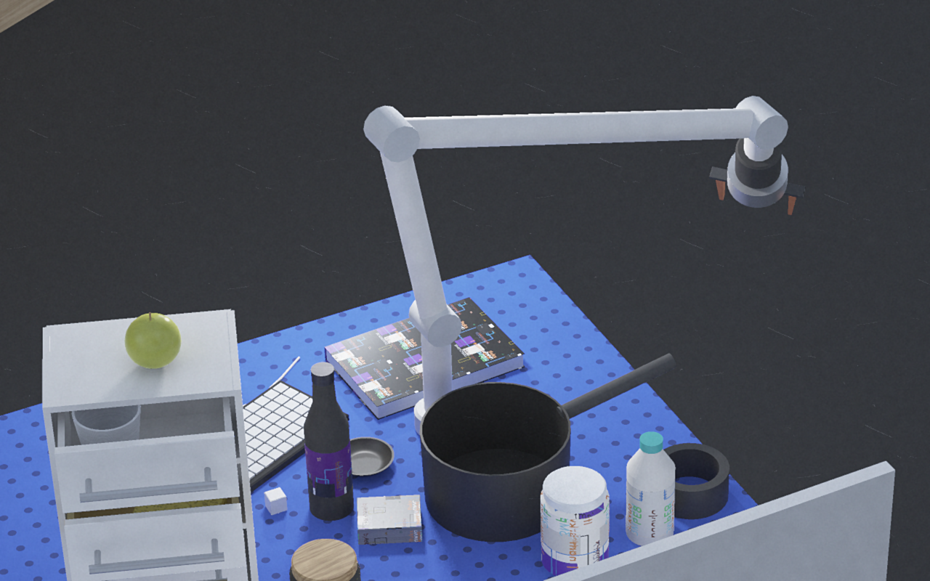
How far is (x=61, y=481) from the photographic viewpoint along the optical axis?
3.235 meters

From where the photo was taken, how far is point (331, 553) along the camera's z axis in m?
3.454

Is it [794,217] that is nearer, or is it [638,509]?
[638,509]

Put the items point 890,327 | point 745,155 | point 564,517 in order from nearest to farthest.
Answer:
1. point 564,517
2. point 745,155
3. point 890,327

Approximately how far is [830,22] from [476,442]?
103.30 inches

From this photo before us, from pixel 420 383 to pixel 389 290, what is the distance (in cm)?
148.6

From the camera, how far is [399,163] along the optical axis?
3.581 metres

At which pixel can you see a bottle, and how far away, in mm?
(328, 449), 3656 mm

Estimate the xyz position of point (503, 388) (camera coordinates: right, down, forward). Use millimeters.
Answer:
(52, 132, 3777)

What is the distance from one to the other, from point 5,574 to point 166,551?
0.435 m

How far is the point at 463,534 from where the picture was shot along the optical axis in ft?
12.104

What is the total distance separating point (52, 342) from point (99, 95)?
8.897 ft

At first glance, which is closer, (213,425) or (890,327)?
(213,425)

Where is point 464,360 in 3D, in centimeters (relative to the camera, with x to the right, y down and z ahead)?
(-0.1, 9.9, 396.8)

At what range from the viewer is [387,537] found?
3679mm

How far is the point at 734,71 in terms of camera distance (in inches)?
237.58

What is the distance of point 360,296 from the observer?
539.1cm

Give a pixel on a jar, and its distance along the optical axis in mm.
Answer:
(574,519), 3550 mm

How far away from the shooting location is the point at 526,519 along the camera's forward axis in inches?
144.47
